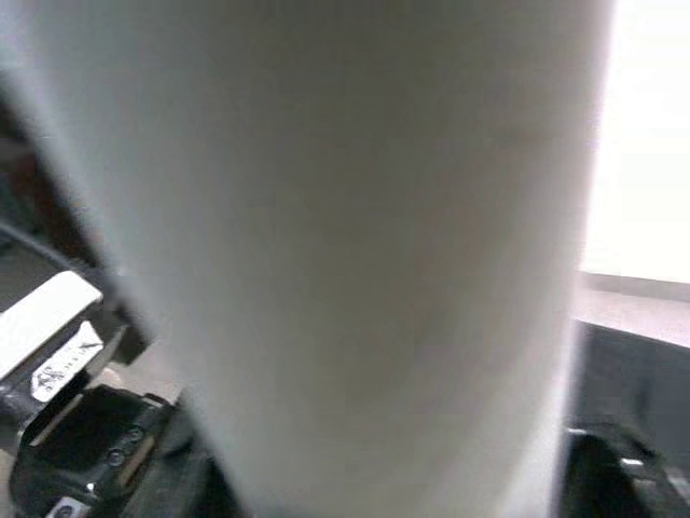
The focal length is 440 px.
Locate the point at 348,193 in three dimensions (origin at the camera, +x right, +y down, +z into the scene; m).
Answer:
(0.001, -0.005, 0.037)

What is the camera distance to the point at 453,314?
0.045m

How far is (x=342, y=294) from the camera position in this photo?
0.138ft

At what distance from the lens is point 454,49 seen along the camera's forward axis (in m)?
0.035

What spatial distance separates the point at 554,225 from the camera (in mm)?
44

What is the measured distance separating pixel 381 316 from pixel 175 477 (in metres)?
0.039

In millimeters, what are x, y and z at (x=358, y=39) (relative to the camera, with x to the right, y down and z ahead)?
(1, -17, 33)

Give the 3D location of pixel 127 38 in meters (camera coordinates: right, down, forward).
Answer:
(-0.017, -0.017, 0.034)

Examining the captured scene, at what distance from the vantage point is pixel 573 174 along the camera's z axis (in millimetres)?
44

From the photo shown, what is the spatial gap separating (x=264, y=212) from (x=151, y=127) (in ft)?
0.042

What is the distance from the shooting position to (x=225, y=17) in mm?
36

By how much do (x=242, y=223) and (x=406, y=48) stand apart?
2.1 centimetres

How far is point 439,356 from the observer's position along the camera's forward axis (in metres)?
0.046

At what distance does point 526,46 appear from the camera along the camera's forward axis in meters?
0.036

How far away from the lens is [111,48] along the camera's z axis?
0.034 m
